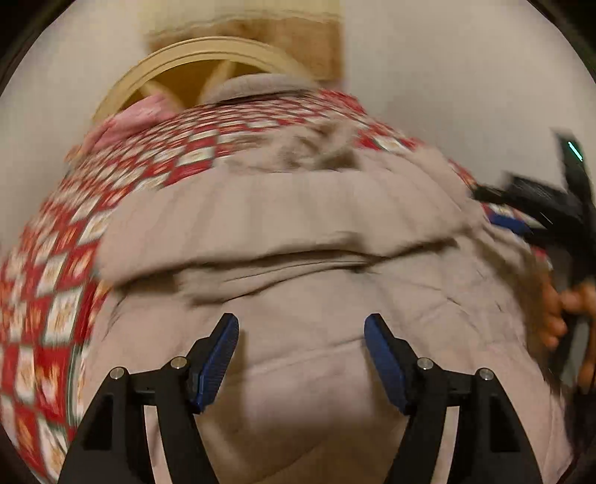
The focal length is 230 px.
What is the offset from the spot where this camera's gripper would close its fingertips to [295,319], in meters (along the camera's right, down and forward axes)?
(-0.003, 0.008, 0.020)

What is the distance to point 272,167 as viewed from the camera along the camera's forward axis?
1.077 ft

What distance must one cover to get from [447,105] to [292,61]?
39.60 inches

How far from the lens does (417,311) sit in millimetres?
161

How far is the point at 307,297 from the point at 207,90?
1.452 meters

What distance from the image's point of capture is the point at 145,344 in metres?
0.136

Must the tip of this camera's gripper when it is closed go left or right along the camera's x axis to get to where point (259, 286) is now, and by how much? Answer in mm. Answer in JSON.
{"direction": "left", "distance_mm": 30}

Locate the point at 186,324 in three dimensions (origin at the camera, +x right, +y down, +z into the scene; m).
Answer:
(-0.084, 0.051, 0.150)

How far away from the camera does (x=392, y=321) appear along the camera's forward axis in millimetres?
154

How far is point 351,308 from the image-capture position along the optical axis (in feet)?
0.526

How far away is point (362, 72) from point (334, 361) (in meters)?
1.860

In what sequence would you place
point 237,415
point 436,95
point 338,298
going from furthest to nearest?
point 436,95 > point 338,298 > point 237,415

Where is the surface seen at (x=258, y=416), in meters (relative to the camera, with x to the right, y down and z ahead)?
(-0.023, 0.088, 0.103)

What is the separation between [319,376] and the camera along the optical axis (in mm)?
120

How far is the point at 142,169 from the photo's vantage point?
455mm

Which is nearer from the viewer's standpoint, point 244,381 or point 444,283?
point 244,381

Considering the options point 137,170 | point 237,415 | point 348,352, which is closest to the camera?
point 237,415

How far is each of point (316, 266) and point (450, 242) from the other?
171 millimetres

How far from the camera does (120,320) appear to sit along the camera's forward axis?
0.487 feet

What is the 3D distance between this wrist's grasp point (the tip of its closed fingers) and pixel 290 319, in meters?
0.022

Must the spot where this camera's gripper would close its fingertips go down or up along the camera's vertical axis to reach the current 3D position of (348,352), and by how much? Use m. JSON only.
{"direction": "down", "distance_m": 0.025}

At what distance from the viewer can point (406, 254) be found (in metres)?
0.209

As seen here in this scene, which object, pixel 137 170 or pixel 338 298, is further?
pixel 137 170

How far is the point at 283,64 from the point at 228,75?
1.159 ft

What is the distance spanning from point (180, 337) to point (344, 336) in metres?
0.116

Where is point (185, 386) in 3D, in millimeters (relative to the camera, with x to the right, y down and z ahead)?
(-40, 45, 63)

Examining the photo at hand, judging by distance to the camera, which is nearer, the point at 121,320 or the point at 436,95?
the point at 121,320
